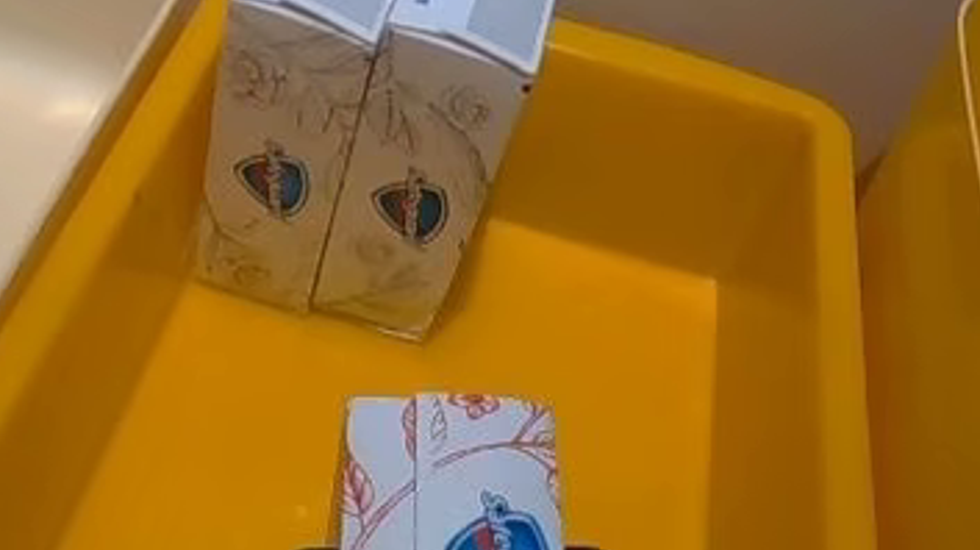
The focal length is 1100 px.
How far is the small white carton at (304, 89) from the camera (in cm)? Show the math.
Real span ≈ 3.4 cm
Edges: (221, 64), (359, 106)
Span in the image = √((359 - 221)² + (106 - 64)²) = 144 px
Distance = focal length · real span / span in the image = 1100 · 3.4 / 144 = 26.0 cm
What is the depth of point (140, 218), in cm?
25.1
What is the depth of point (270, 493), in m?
0.281
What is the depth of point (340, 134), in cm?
26.1
